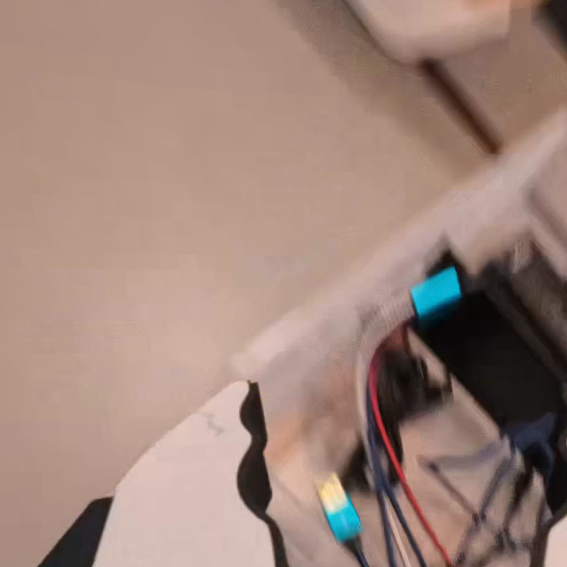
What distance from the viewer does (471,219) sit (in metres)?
0.276

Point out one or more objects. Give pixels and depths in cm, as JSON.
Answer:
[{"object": "black block", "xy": [492, 359], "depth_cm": 26.8}]

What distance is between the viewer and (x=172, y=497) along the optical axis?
0.290 feet

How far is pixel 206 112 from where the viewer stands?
1.203ft

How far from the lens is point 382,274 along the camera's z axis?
0.718 feet

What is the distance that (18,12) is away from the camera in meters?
0.366

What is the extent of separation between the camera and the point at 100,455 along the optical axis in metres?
0.254
